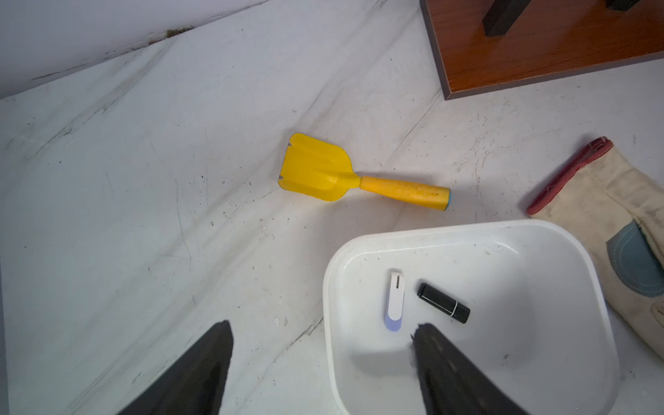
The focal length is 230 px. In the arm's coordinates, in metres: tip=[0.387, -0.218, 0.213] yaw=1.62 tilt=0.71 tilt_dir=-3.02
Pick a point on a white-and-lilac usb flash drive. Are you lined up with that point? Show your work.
White-and-lilac usb flash drive: at (395, 299)
Where the gripper would land if lowered vertically: (337, 289)
Offset right in the picture ≈ 0.067 m
Offset up in the picture ≈ -0.010 m
Picture right, in the arm's axes = (cos(yaw), sin(yaw)) = (cos(1.62), sin(1.62)) = (-0.049, 0.999)
Picture up, in the arm's axes = (-sin(yaw), cos(yaw)) = (-0.999, -0.049)
Move = offset right × picture right + offset up × picture up = 0.067 × (-0.049, 0.999) + (-0.010) × (-0.999, -0.049) = (0.007, 0.067) m
Goal = tip + move = (0.387, -0.218) + (0.007, 0.067) = (0.394, -0.151) m
Length of the move = √(0.007² + 0.067²) = 0.067 m
Lined up (within 0.02 m)? 0.067 ≥ 0.02, so no
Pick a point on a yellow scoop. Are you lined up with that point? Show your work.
Yellow scoop: at (323, 172)
Where the gripper would land if lowered vertically: (337, 289)
Offset right in the picture ≈ -0.016 m
Offset up in the picture ≈ 0.130 m
Picture right, in the arm's axes = (cos(yaw), sin(yaw)) = (cos(1.62), sin(1.62)) = (-0.049, 0.999)
Picture up, in the arm's axes = (-sin(yaw), cos(yaw)) = (-0.999, -0.049)
Move = offset right × picture right + offset up × picture up = -0.016 × (-0.049, 0.999) + 0.130 × (-0.999, -0.049) = (-0.129, -0.022) m
Goal = tip + move = (0.387, -0.218) + (-0.129, -0.022) = (0.258, -0.240) m
Length of the move = √((-0.129)² + (-0.022)²) = 0.131 m
Lined up (within 0.02 m)? 0.131 ≥ 0.02, so no
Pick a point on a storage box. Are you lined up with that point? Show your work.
Storage box: at (327, 309)
Where the gripper would land if lowered vertically: (337, 289)
Offset right in the picture ≈ -0.009 m
Offset up in the picture ≈ -0.012 m
Picture right, in the arm's axes = (cos(yaw), sin(yaw)) = (cos(1.62), sin(1.62)) = (-0.049, 0.999)
Picture up, in the arm's axes = (-sin(yaw), cos(yaw)) = (-0.999, -0.049)
Move = offset right × picture right + offset up × picture up = -0.009 × (-0.049, 0.999) + (-0.012) × (-0.999, -0.049) = (0.012, -0.008) m
Goal = tip + move = (0.387, -0.218) + (0.012, -0.008) = (0.399, -0.226) m
Length of the move = √(0.012² + (-0.008)²) = 0.014 m
Lined up (within 0.02 m)? 0.014 < 0.02, so yes
